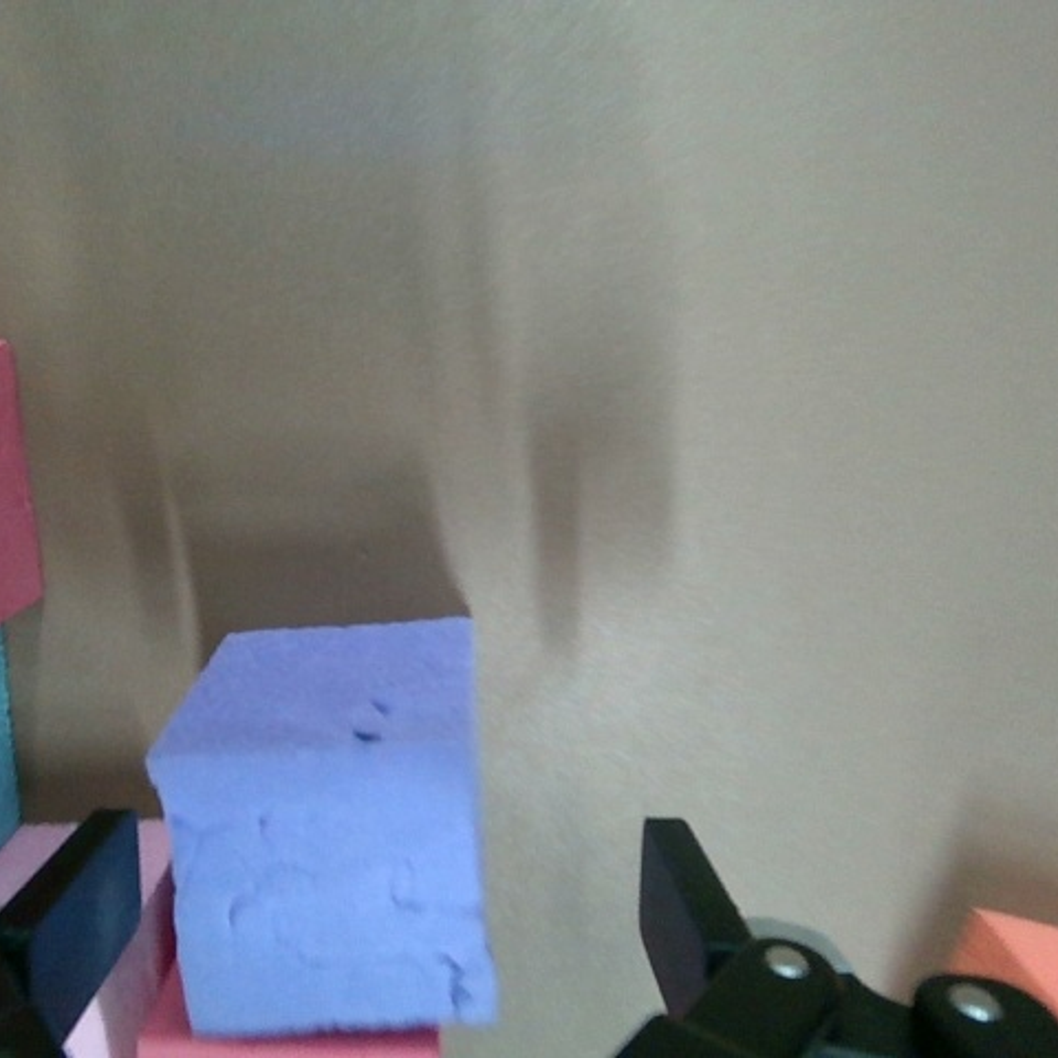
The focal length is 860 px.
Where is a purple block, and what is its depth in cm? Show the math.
Position in the image: (314, 770)
Endpoints: (173, 840), (476, 819)
Span in pixels = √((476 − 173)² + (840 − 819)²) = 304 px
True span ≈ 5.2 cm
Depth = focal length × true span ÷ span in pixels = 860 × 5.2 ÷ 304 = 14.7 cm
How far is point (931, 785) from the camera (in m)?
0.210
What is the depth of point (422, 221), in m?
0.180
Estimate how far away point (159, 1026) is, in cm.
16.6
